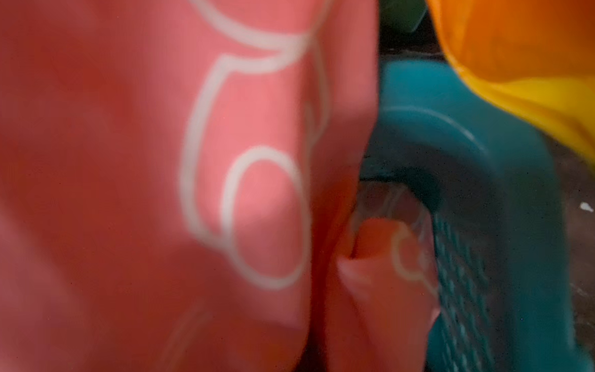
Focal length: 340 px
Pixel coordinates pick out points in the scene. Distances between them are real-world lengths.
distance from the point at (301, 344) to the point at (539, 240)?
6 centimeters
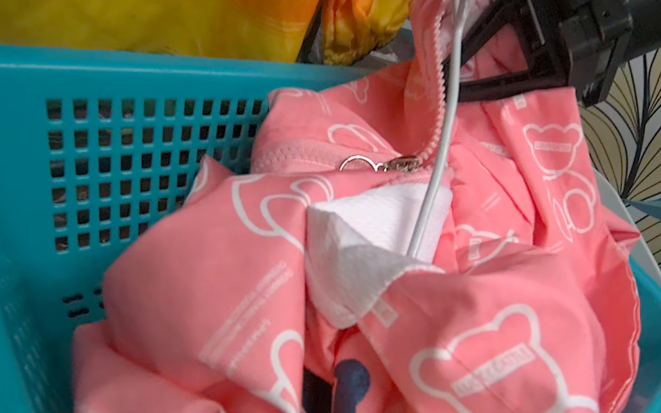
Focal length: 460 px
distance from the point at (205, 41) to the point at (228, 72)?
9 centimeters
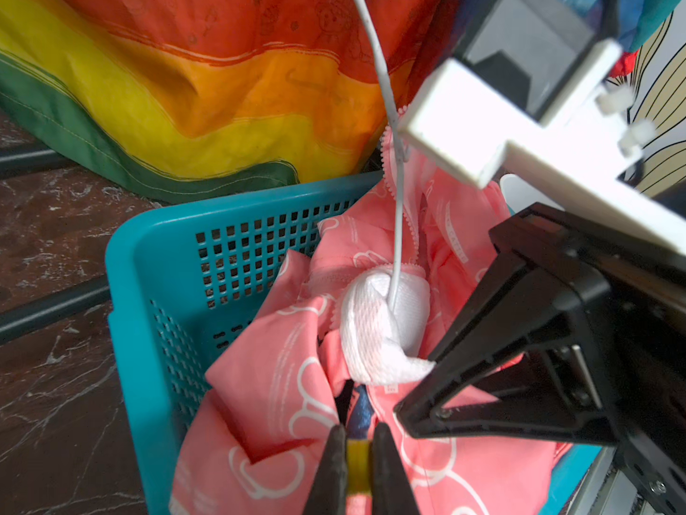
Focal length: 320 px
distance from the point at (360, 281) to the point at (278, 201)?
13 centimeters
